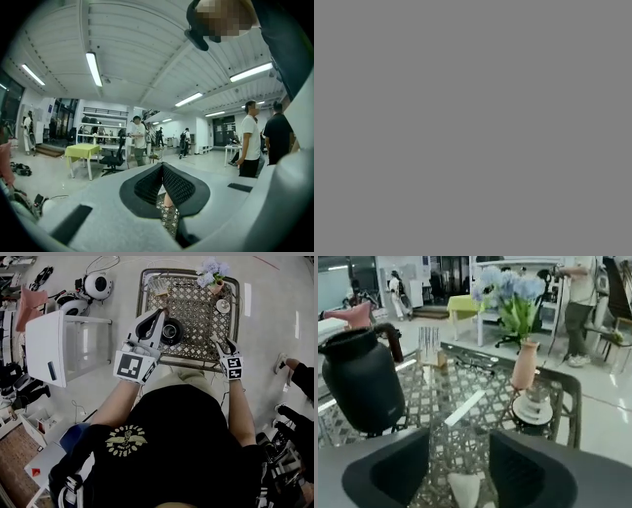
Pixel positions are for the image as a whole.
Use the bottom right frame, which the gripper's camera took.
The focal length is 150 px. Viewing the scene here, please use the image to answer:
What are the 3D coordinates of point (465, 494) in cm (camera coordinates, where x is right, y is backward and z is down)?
(-1.0, -20.9, 17.8)

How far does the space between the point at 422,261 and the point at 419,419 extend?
6.478 meters

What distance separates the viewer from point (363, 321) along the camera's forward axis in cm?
148.5

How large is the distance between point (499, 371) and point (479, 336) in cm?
176.5

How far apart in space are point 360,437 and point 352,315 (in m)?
1.807

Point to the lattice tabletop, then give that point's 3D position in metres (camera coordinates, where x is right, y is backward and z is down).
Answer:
(433, 399), at (-0.106, -0.373, 0.048)

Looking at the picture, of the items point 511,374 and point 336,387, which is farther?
point 511,374

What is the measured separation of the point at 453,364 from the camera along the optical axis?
1.661 ft

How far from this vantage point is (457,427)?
313 millimetres

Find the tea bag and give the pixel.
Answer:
[464, 491]

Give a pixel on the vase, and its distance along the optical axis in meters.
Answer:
[523,364], 0.357 meters

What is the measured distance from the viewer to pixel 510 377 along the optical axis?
45.7 cm

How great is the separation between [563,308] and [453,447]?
3.111 meters

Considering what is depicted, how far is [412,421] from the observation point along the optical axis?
1.032ft

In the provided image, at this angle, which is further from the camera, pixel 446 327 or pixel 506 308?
pixel 446 327

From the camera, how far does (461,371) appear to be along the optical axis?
18.73 inches

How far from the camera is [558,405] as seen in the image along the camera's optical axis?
36.7cm

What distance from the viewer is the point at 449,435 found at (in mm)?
297

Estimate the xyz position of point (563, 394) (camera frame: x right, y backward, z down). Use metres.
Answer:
(0.248, -0.394, 0.039)

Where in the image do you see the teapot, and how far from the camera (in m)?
(361, 377), 0.185 m

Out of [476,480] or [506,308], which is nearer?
[476,480]
